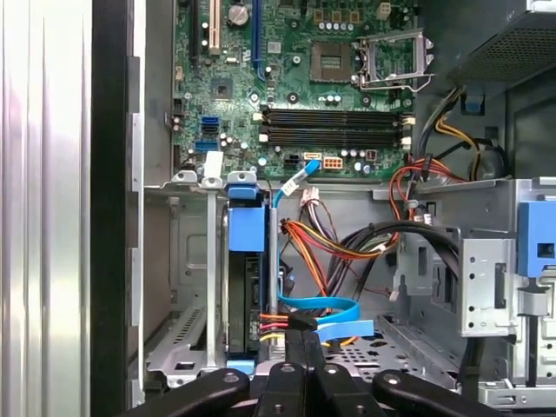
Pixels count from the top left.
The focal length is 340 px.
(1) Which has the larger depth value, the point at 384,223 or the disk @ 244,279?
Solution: The point at 384,223.
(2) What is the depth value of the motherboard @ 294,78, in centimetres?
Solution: Approximately 35.0 centimetres.
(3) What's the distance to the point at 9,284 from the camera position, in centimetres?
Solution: Maybe 35.4 centimetres.
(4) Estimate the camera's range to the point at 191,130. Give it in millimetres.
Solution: 344 millimetres from the camera.
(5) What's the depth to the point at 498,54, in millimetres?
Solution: I'd estimate 272 millimetres.
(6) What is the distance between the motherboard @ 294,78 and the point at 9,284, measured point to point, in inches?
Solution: 14.4 inches or so.
